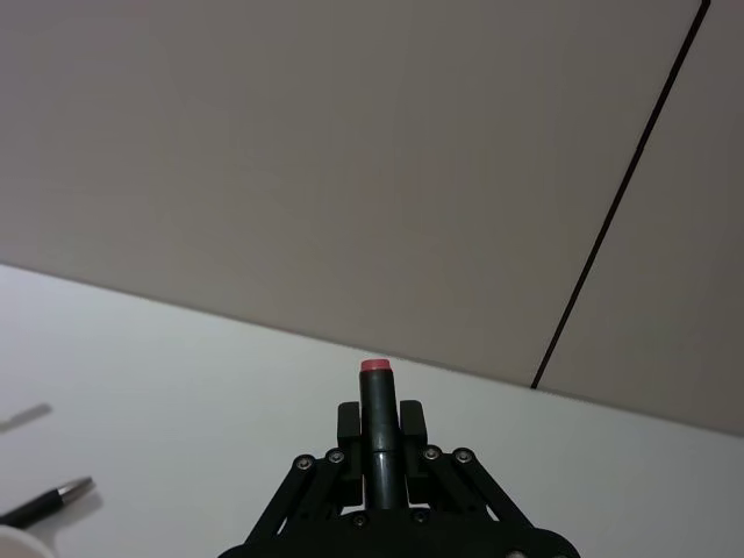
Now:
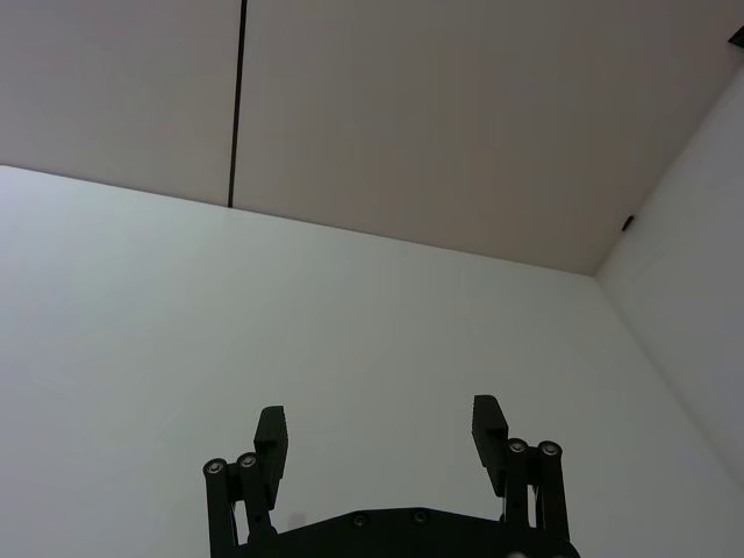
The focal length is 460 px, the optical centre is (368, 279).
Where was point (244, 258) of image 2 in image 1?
[585, 482]
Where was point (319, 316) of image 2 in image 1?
out of view
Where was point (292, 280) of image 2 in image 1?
[657, 526]
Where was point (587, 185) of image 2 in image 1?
out of view
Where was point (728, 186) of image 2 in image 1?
out of view
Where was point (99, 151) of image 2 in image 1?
[404, 326]
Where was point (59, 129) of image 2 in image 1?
[369, 304]
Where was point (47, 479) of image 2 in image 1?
out of view
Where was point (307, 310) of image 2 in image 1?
out of view
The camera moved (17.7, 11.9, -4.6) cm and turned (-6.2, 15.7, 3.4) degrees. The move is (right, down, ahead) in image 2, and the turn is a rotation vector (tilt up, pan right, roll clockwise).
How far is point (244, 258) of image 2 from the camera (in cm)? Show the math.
In image 1: (585, 482)
Lens distortion: small
With the camera's turn undone = (585, 482) rotated by (6.2, -15.7, -3.4) degrees = (449, 403)
Shift in x = 449 - 244 = 205 px
Pixels from centre = 449 - 368 = 81 px
Depth = (focal length × move right - pixels from centre × move ahead) / shift = (460 × 17.7 - 81 × (-4.6)) / 205 = (8142 - (-372.6)) / 205 = 8514.6 / 205 = 41.5 cm
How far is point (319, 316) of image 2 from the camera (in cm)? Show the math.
In image 1: out of view, so can't triangulate
Estimated depth ≈ 38.5 cm
